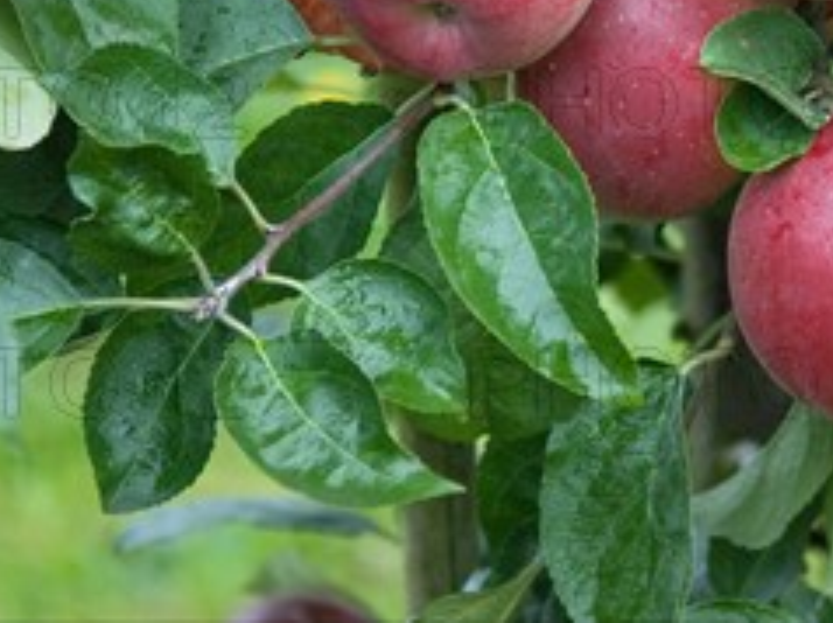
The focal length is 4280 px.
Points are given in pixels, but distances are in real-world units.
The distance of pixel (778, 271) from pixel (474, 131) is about three inches.
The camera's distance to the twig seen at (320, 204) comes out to thirty-six inches.
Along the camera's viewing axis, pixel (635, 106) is thirty-six inches out.
